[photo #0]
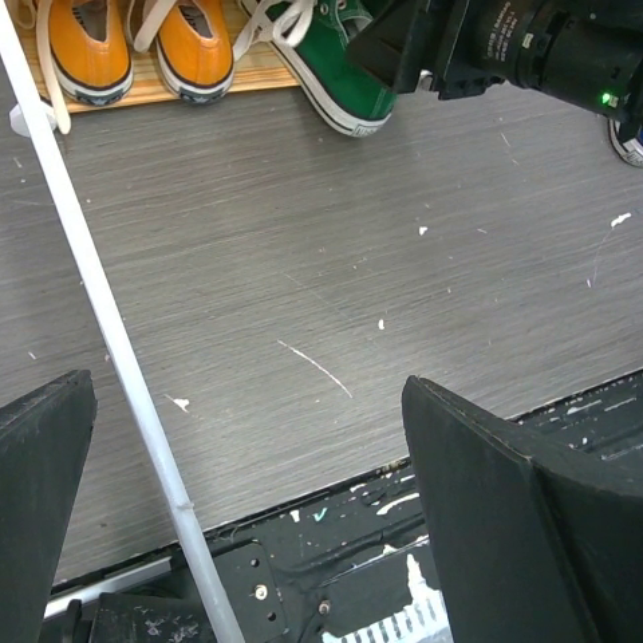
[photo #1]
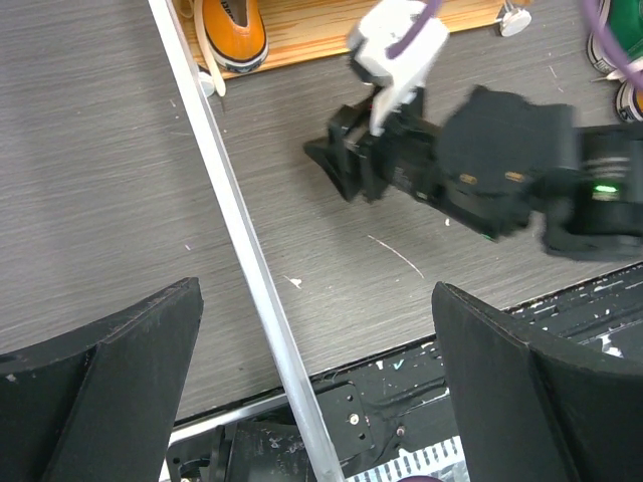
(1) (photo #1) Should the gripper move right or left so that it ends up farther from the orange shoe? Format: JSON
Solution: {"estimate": "right"}
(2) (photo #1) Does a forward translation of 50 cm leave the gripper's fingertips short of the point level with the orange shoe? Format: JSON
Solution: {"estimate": false}
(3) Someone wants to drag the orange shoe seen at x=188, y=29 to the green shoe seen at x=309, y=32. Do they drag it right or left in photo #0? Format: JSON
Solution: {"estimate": "right"}
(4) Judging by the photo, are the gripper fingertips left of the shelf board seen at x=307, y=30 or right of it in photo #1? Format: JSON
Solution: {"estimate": "right"}
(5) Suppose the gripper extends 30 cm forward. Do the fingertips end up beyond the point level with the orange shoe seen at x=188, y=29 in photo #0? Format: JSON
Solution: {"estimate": false}
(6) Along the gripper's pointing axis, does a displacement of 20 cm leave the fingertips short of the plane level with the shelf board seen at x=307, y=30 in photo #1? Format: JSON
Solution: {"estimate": true}
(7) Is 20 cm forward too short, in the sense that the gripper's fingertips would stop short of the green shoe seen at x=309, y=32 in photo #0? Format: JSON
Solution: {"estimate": true}
